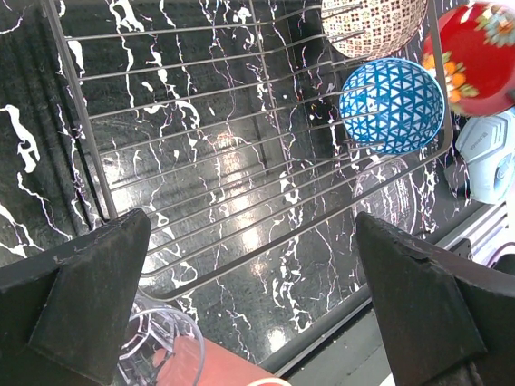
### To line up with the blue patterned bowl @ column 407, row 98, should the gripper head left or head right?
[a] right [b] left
a

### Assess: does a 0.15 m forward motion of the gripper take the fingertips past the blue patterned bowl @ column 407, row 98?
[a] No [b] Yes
a

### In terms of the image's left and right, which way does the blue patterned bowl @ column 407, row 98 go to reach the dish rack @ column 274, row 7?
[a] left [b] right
a

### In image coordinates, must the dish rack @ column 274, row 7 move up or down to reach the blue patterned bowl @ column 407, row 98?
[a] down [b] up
a

